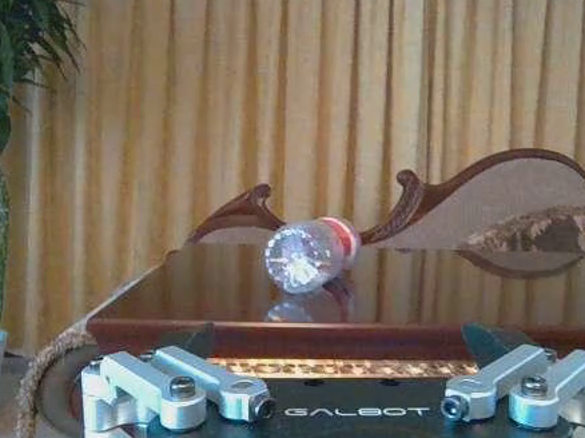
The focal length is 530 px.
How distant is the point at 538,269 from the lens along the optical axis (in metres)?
0.66

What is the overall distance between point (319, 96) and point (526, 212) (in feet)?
3.70

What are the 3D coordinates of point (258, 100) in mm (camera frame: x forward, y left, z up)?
(2473, 157, 557)

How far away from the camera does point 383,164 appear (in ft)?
8.20

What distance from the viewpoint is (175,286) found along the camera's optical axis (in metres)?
0.50

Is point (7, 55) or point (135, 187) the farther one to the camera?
point (135, 187)

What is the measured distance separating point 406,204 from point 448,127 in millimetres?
747

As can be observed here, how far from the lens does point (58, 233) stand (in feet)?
8.08

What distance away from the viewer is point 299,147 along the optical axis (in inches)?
98.31

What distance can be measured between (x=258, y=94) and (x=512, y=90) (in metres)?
1.26

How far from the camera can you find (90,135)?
2.44 metres

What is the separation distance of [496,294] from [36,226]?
2348 millimetres

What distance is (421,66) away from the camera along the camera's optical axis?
245.9cm

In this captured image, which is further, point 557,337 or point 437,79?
point 437,79

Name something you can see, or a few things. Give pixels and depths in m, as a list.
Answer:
- bottle (309,254): 0.472 m

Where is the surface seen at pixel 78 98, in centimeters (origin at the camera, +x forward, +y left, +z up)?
(243.0, 97.9, 55.5)

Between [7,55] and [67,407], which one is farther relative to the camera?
[7,55]

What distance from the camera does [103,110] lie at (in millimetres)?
2445
